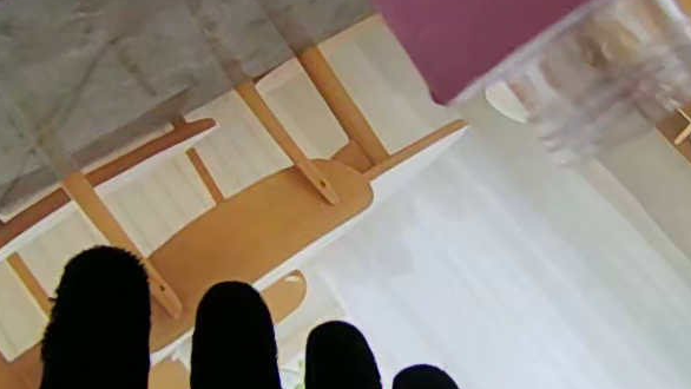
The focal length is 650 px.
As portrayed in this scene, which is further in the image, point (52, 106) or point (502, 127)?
point (502, 127)

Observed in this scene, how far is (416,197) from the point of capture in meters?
0.44

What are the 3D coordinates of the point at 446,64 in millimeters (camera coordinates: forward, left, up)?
(154, -25, 32)

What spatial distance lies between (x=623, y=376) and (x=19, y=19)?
0.39 metres

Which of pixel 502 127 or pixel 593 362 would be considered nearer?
pixel 593 362

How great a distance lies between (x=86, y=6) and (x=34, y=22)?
0.060ft

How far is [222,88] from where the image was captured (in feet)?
1.44

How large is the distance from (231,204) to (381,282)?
0.11m

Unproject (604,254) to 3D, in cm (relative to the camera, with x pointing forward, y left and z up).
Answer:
(44.1, -18.3, -4.2)

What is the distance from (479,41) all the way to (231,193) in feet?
1.01

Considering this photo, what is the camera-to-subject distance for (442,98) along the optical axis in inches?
6.29

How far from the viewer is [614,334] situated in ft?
1.38

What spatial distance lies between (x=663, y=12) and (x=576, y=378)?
31.7 cm

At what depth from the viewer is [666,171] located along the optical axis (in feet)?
1.55

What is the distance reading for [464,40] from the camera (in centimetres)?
14.6

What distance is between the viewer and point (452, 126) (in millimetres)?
468

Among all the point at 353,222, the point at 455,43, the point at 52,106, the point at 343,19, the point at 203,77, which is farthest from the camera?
the point at 343,19

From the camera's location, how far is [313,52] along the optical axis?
0.48 m

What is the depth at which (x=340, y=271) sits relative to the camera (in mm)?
414

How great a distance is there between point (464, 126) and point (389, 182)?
0.247 ft

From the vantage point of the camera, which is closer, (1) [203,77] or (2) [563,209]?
(1) [203,77]

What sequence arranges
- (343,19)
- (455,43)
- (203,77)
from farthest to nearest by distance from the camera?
(343,19)
(203,77)
(455,43)

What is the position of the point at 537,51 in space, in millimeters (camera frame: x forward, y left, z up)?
(140, -43, 32)
